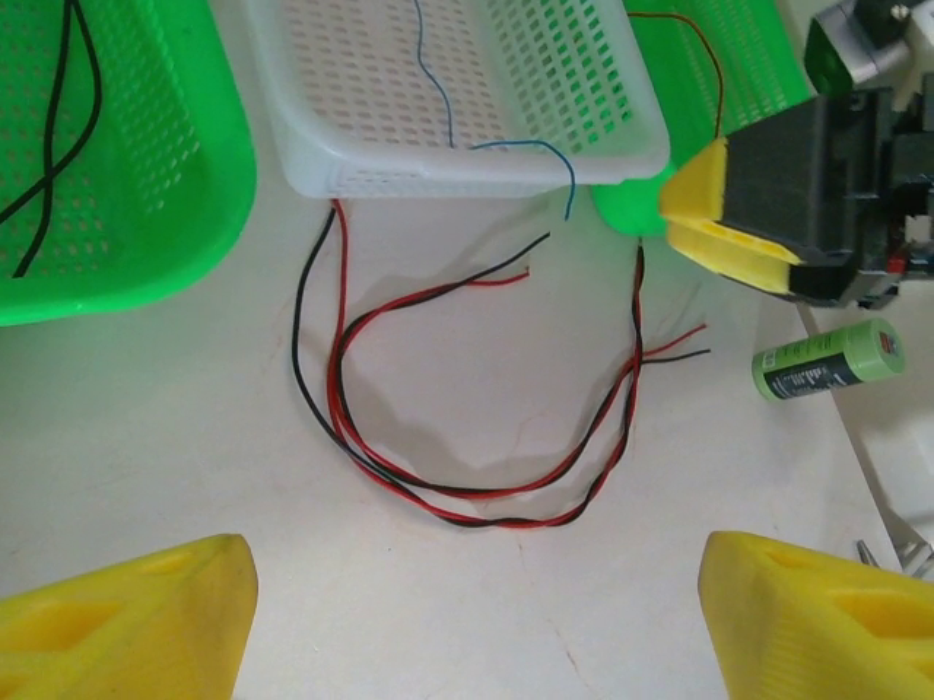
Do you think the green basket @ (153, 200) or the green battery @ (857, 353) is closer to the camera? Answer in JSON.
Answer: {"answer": "green basket"}
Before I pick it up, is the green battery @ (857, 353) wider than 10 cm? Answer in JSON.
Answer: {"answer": false}
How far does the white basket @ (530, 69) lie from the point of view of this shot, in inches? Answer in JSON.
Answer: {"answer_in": 17.1}
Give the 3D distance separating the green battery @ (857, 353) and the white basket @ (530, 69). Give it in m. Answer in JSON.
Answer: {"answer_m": 0.346}
